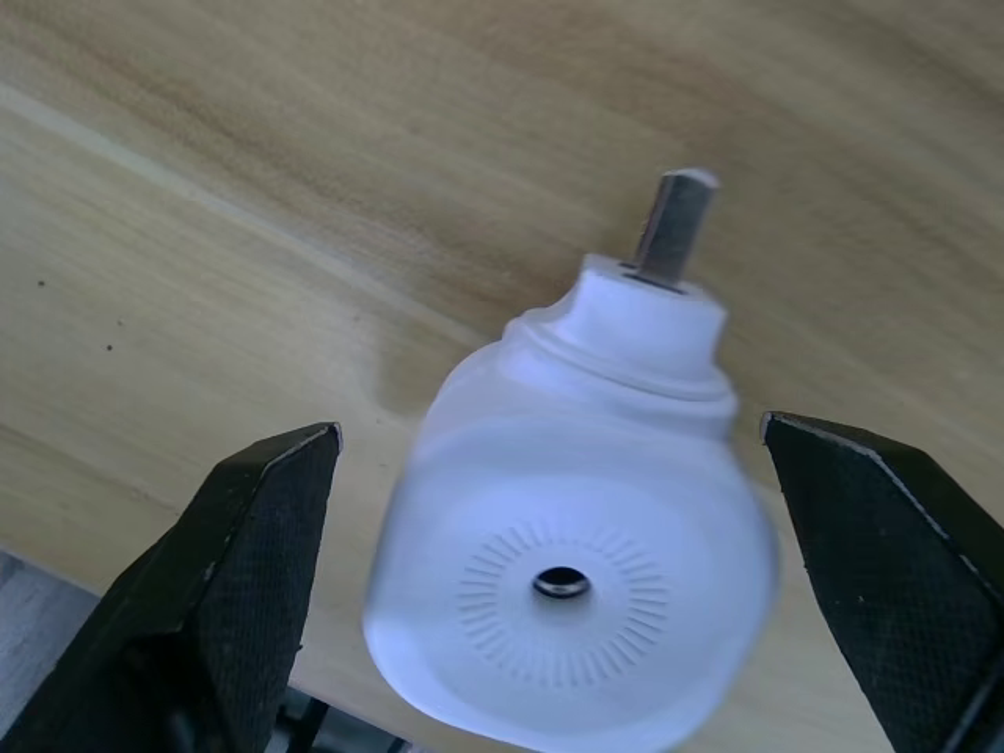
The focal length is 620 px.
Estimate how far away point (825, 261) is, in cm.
10.4
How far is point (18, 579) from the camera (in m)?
0.129
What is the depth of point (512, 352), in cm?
8.7
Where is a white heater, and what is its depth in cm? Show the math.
Position in the image: (574, 589)
Opposite edges: (431, 405), (757, 503)
Size in pixels = sqrt((757 - 431)^2 + (503 - 405)^2) = 340 px
Physical size: about 4.7 cm
Distance = focal length * physical size / size in pixels = 620 * 4.7 / 340 = 8.6 cm
